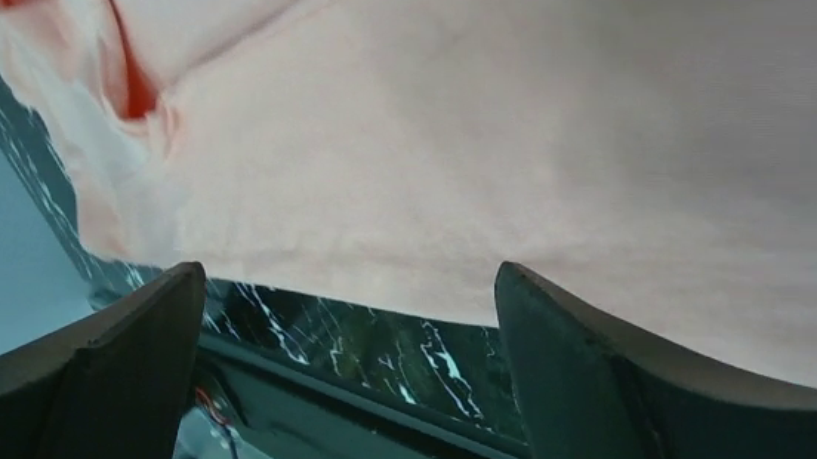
How far to the side of the end effector does the pink cloth near [360, 68] lie? Give it in meters. Answer in a sentence. Answer: It comes to 0.004m to the right.
how much further forward from the fingertips to the pink cloth near [360, 68]
Give it in meters. Tell me briefly. Answer: Looks like 0.087m.
